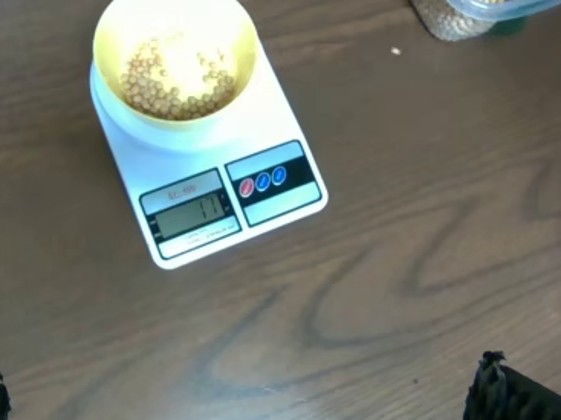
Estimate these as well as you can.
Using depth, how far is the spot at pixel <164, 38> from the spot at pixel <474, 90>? approx. 29.3 centimeters
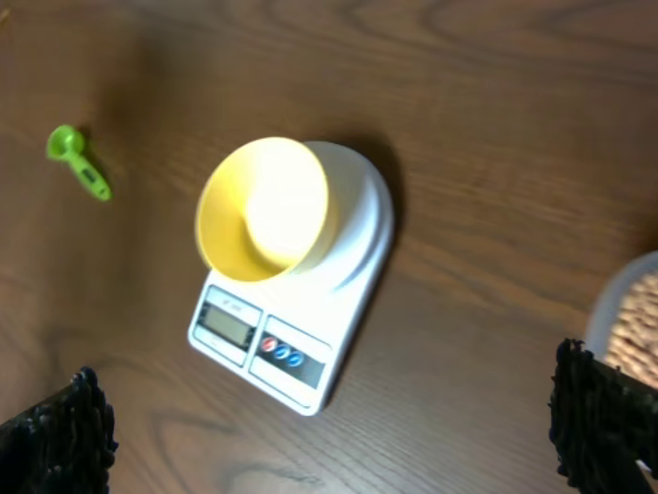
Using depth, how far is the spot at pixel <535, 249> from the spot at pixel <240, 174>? approx. 24.1 centimeters
